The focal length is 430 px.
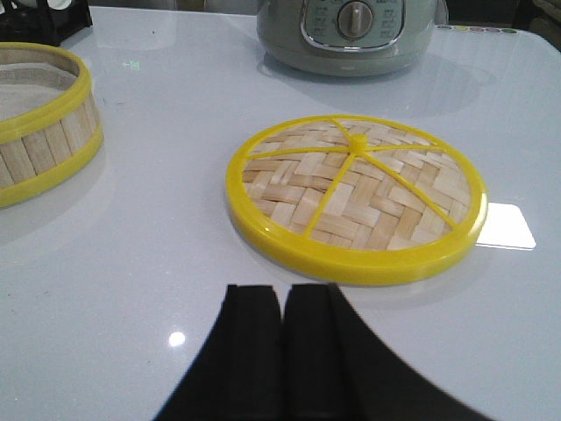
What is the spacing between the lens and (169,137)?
1.466 ft

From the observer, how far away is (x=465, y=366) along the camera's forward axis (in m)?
0.25

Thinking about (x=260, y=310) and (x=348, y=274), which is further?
(x=348, y=274)

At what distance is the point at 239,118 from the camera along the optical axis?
484 millimetres

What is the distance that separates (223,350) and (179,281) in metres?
0.22

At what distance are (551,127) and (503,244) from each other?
0.23 m

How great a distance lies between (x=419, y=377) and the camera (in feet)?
0.23

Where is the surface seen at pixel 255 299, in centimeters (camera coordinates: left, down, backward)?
(0.5, 2.3, -10.0)

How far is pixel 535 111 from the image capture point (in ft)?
1.70

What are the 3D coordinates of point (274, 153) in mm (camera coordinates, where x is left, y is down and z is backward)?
(3, -41, -376)

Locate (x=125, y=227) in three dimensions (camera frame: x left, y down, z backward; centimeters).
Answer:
(11.8, 2.1, -33.6)

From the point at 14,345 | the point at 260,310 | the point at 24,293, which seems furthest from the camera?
the point at 24,293

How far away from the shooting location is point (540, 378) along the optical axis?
0.809 feet

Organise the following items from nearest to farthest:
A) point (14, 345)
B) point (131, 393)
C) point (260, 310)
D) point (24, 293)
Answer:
point (260, 310)
point (131, 393)
point (14, 345)
point (24, 293)

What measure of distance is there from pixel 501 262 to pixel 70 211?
0.33m

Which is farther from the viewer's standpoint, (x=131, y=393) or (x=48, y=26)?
(x=48, y=26)

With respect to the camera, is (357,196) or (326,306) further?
(357,196)

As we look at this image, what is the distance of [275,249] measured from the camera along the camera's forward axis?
305 mm

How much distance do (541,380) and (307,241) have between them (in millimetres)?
157

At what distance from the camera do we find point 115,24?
73.8cm

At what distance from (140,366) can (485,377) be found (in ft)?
0.64

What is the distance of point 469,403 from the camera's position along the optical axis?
234mm

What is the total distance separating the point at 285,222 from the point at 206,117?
22.0 cm
